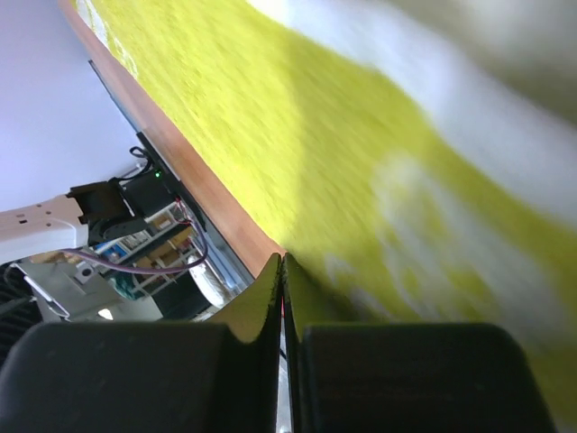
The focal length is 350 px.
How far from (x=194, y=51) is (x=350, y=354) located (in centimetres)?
10.7

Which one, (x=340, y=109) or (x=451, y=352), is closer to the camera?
(x=451, y=352)

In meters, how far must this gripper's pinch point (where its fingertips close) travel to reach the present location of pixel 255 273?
0.240

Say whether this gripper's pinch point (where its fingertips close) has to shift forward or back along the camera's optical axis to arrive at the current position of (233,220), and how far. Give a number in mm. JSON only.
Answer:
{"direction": "forward", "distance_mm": 139}

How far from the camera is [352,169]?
0.242ft

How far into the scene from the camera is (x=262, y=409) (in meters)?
0.065

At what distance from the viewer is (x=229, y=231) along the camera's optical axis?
0.346 m

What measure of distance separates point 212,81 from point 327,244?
64mm

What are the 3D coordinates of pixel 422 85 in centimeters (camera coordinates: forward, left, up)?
(4.7, -1.9, 1.8)

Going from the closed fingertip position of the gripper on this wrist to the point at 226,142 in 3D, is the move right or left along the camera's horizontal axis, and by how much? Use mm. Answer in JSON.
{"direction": "left", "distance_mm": 22}

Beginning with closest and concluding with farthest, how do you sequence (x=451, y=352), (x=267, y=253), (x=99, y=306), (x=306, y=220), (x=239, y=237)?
(x=451, y=352), (x=306, y=220), (x=267, y=253), (x=239, y=237), (x=99, y=306)

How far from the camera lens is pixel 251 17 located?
0.235 ft

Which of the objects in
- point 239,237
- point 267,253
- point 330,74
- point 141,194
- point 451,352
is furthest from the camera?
point 141,194

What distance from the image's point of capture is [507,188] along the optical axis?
46mm

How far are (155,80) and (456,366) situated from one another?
0.616ft

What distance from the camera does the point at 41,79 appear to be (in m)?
0.626

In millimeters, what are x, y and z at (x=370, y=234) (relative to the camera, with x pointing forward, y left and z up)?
(83, -20, -5)

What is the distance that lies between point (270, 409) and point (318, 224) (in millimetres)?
52

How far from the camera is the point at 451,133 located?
4.8 cm

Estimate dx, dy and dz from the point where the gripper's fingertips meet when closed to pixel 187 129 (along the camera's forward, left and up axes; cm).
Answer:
(3.4, 5.0, 6.5)

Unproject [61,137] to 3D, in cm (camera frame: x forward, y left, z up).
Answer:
(72.4, 46.7, 16.2)

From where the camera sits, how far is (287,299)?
95 mm

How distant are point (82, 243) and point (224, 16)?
19.74 inches

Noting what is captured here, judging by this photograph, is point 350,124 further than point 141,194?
No

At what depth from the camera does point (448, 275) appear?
0.067 m

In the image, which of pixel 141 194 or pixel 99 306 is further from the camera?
pixel 99 306
